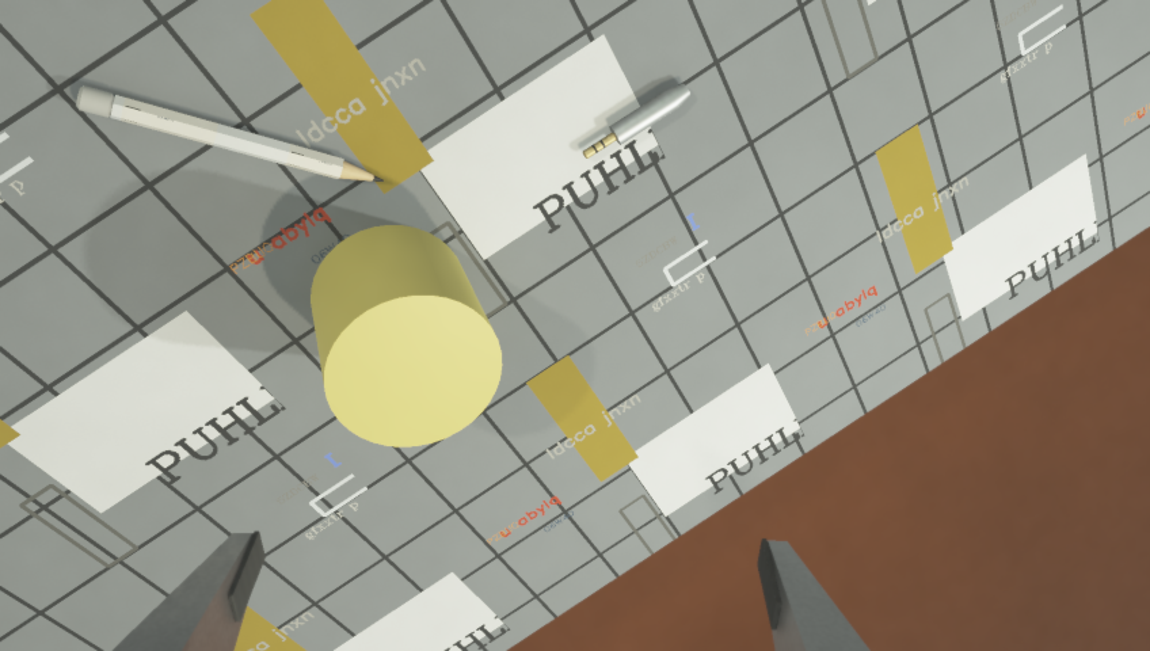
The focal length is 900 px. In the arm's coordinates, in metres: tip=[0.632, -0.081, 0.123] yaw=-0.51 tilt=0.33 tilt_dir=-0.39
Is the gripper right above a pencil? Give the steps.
Pencil: pixel (217, 134)
Spot straight below the gripper: (366, 161)
Offset right in the picture: about -0.047 m
Offset up in the picture: about 0.016 m
Picture right, in the arm's axes = (cos(yaw), sin(yaw)) = (cos(-0.51), sin(-0.51)) = (0.873, -0.488)
Picture up, in the arm's axes = (-sin(yaw), cos(yaw)) = (0.488, 0.873)
Move = offset right * picture right + offset up * picture up = -0.047 * (0.873, -0.488) + 0.016 * (0.488, 0.873) = (-0.033, 0.037) m
New position = tip + move = (0.632, -0.081) + (-0.033, 0.037) = (0.599, -0.044) m
Length of the move = sqrt((-0.033)^2 + 0.037^2) = 0.050 m
Lined up (within 0.02 m)? 0.050 >= 0.02, so no
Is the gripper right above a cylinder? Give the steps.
Cylinder: pixel (402, 338)
Spot straight below the gripper: (366, 161)
Offset right in the picture: about 0.001 m
Offset up in the picture: about -0.041 m
Picture right, in the arm's axes = (cos(yaw), sin(yaw)) = (cos(-0.51), sin(-0.51)) = (0.873, -0.488)
Picture up, in the arm's axes = (-sin(yaw), cos(yaw)) = (0.488, 0.873)
Move = offset right * picture right + offset up * picture up = 0.001 * (0.873, -0.488) + (-0.041) * (0.488, 0.873) = (-0.019, -0.036) m
New position = tip + move = (0.632, -0.081) + (-0.019, -0.036) = (0.613, -0.117) m
Length of the move = sqrt((-0.019)^2 + (-0.036)^2) = 0.041 m
Lined up (within 0.02 m)? 0.041 >= 0.02, so no
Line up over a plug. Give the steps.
Plug: pixel (642, 118)
Spot straight below the gripper: (366, 161)
Offset right in the picture: about 0.103 m
Offset up in the picture: about 0.010 m
Picture right, in the arm's axes = (cos(yaw), sin(yaw)) = (cos(-0.51), sin(-0.51)) = (0.873, -0.488)
Picture up, in the arm's axes = (-sin(yaw), cos(yaw)) = (0.488, 0.873)
Move = offset right * picture right + offset up * picture up = 0.103 * (0.873, -0.488) + 0.010 * (0.488, 0.873) = (0.095, -0.042) m
New position = tip + move = (0.632, -0.081) + (0.095, -0.042) = (0.727, -0.123) m
Length of the move = sqrt(0.095^2 + (-0.042)^2) = 0.104 m
Already lined up (within 0.02 m)? 0.104 >= 0.02, so no
